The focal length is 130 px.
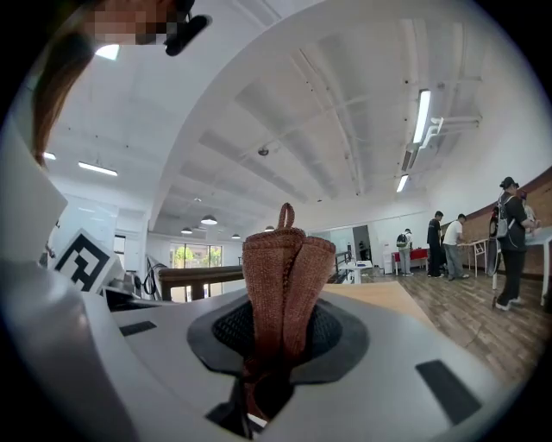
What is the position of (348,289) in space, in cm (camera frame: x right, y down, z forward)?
(61.3, 59.2, 100.3)

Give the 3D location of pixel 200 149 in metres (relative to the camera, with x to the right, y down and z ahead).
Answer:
(-2.145, -1.983, 2.937)

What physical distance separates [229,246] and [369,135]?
367.11 inches

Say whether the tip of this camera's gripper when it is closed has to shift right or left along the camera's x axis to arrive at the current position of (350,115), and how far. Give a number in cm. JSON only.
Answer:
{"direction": "right", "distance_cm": 137.5}

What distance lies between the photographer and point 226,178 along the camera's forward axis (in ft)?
14.09

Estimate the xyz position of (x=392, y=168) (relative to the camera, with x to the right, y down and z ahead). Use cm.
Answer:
(361.3, -174.6, 324.0)

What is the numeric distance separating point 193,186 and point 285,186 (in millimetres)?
3601

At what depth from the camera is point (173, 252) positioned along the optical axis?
21.144 ft

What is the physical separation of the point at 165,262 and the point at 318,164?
29.721 feet

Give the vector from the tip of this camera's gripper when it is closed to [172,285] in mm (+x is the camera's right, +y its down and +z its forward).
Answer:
(-429, 202, 306)

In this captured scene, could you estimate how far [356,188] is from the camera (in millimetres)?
4791

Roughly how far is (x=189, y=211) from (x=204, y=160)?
4.26 meters

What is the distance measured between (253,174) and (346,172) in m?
3.15

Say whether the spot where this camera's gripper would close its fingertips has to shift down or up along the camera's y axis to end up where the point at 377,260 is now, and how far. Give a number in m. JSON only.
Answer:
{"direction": "down", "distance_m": 1.681}

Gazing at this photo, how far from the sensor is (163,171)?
4.696 feet

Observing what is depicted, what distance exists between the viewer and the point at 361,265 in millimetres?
2105

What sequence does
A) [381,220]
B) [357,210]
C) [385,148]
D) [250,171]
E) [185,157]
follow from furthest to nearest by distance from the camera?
[357,210]
[381,220]
[250,171]
[385,148]
[185,157]

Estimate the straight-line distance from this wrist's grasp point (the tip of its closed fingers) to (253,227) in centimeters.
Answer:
852.7

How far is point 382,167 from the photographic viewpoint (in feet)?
10.86

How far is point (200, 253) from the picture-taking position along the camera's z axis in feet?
25.77

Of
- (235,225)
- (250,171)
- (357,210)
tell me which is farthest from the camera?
(235,225)

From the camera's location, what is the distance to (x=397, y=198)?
427.2cm

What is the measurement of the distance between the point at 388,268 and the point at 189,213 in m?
9.88

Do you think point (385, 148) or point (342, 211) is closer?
point (385, 148)

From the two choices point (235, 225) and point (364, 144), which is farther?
point (235, 225)

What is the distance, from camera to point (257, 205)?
6646mm

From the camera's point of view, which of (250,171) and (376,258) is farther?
(376,258)
